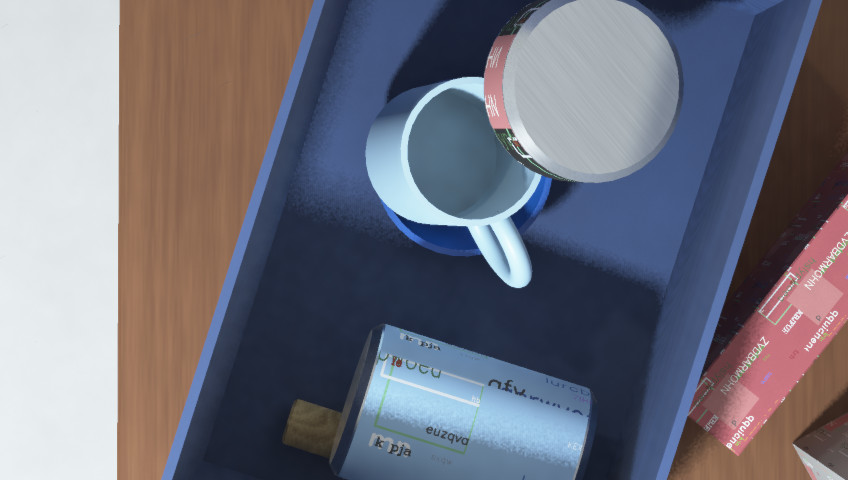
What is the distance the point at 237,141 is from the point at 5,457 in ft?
2.248

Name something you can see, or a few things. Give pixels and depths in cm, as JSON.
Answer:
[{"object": "can", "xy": [583, 88], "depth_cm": 94.5}]

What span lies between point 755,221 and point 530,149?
174 millimetres

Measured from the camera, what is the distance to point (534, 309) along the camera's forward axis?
1065 mm

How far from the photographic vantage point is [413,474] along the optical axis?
0.982 m

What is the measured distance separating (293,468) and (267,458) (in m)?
0.014

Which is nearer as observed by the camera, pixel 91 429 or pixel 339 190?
pixel 339 190

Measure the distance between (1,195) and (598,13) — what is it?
83.0 cm

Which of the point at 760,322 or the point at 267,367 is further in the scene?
the point at 267,367

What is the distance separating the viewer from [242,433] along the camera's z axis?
1067 millimetres

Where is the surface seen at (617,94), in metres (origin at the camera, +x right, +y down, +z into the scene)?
(0.085, -0.064, 0.949)

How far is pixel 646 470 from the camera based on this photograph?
3.067 ft

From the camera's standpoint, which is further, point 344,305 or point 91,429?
point 91,429

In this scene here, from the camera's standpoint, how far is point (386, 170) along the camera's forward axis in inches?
39.25

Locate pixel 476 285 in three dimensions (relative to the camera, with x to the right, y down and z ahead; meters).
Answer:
(0.026, 0.022, 1.065)

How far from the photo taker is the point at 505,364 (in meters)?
1.005

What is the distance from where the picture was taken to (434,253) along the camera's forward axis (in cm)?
106.4

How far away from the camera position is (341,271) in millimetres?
1065
